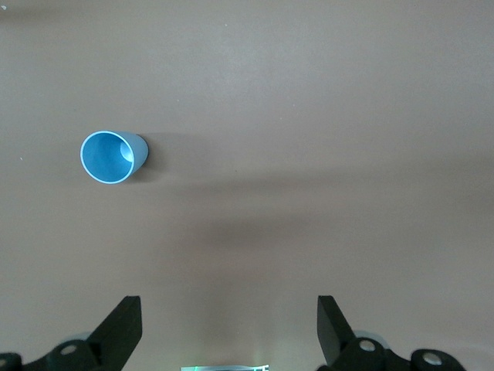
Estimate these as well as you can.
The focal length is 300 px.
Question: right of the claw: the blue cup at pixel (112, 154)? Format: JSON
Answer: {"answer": false}

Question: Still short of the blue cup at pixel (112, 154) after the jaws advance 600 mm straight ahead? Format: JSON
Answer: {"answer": false}

